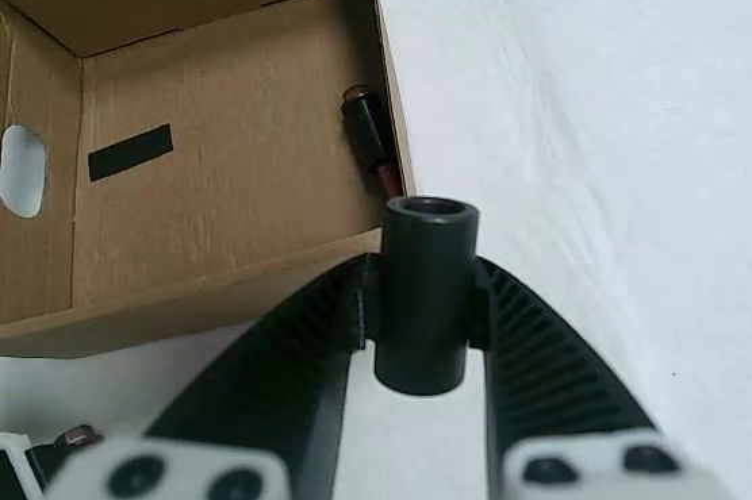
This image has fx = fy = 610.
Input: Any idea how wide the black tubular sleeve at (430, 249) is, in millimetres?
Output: The black tubular sleeve at (430, 249): about 19 millimetres.
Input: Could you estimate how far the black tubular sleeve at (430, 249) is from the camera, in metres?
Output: Somewhere near 0.126 metres.
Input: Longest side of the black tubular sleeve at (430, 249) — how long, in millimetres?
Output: Roughly 44 millimetres at its longest.
